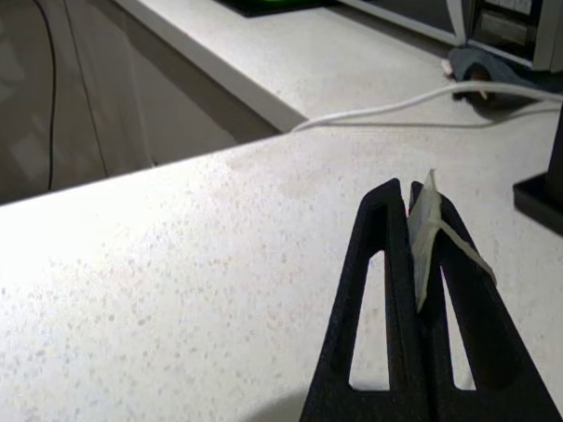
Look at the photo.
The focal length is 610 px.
<question>At what distance from the camera does pixel (24, 71) appear?
[1] 40.9 inches [2] 61.7 inches</question>
<answer>[2]</answer>
<question>the depth at pixel (530, 225)?
[1] 16.8 inches [2] 9.2 inches [3] 5.0 inches</question>
<answer>[1]</answer>
<question>Check the photo: how much farther is pixel (398, 7) than pixel (156, 300)?
[1] 10.4 inches [2] 15.6 inches</question>
<answer>[2]</answer>
<question>Guess how far pixel (279, 76) is from the lens.
[1] 43.9 inches [2] 28.3 inches</question>
<answer>[2]</answer>
<question>Pixel (559, 233) or pixel (301, 124): which one is nearer the camera?
[1] pixel (559, 233) [2] pixel (301, 124)</question>
<answer>[1]</answer>
<question>Quick check: how far is pixel (279, 76) from pixel (301, 124)?
[1] 19.1 inches [2] 2.3 inches [3] 4.7 inches [4] 9.5 inches</question>
<answer>[3]</answer>
